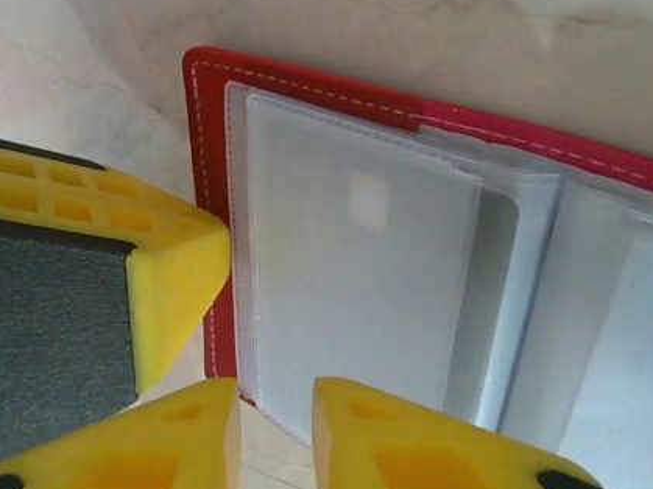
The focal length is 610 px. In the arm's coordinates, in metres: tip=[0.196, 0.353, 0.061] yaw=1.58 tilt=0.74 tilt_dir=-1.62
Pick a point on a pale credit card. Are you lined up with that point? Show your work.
Pale credit card: pixel (359, 270)
Where the gripper would land if it went straight down: (412, 293)
Gap right in the picture: about -0.013 m
Gap up in the picture: about 0.000 m
Picture right, in the arm's axes = (cos(yaw), sin(yaw)) = (cos(1.58), sin(1.58)) = (-0.009, 1.000)
Picture up, in the arm's axes = (-sin(yaw), cos(yaw)) = (-1.000, -0.009)
Move = gap right * picture right + gap up * picture up = -0.013 * (-0.009, 1.000) + 0.000 * (-1.000, -0.009) = (0.000, -0.013) m
New position = tip + move = (0.196, 0.353) + (0.000, -0.013) = (0.196, 0.340) m
Distance to move = sqrt(0.000^2 + (-0.013)^2) = 0.013 m
Lined up (within 0.02 m)? 0.013 < 0.02, so yes
